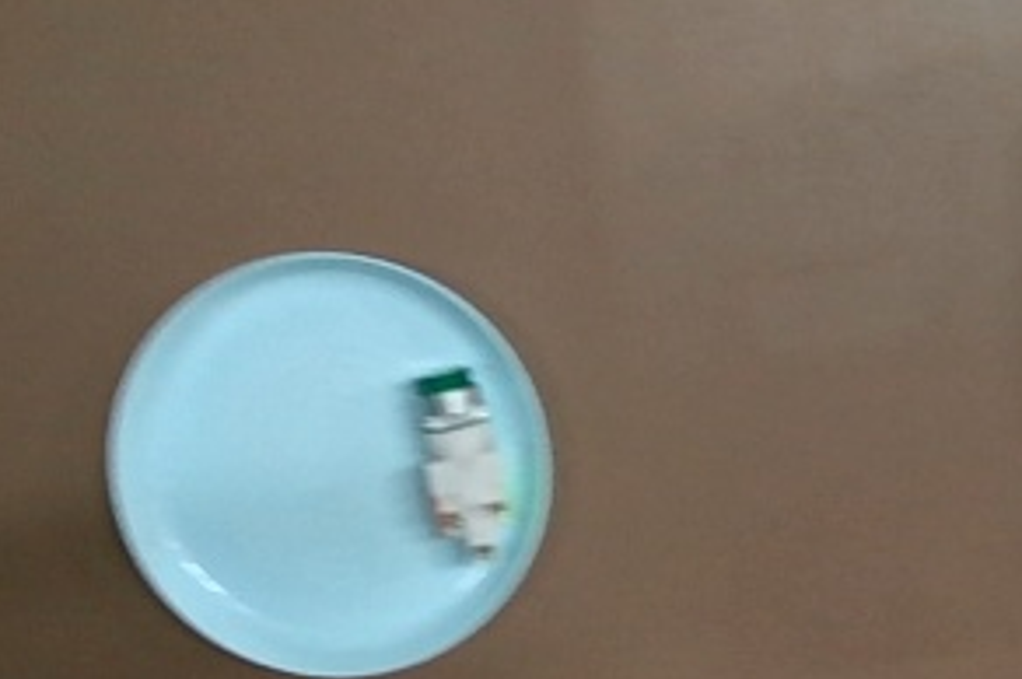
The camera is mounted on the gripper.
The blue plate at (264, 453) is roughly 188 mm across.
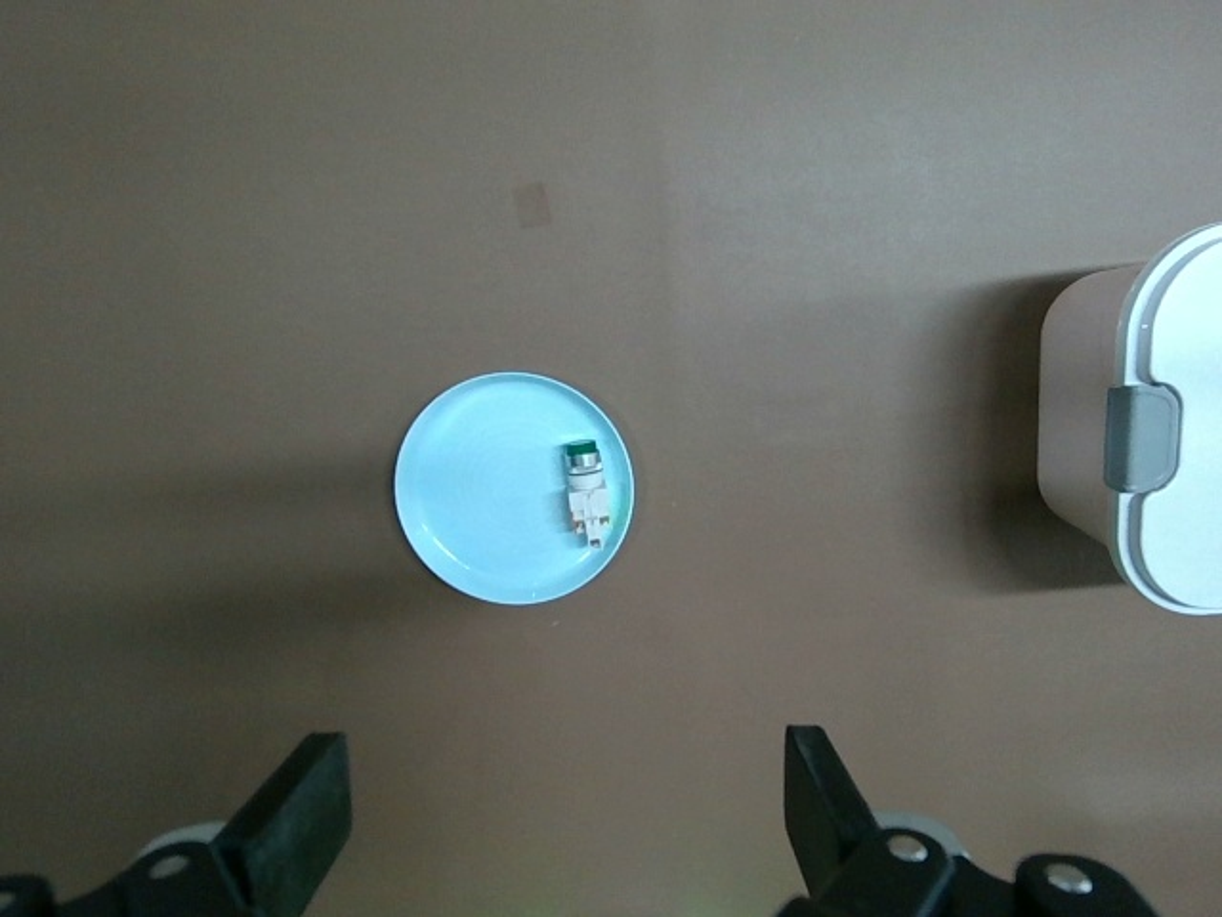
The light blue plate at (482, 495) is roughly 184 mm across.
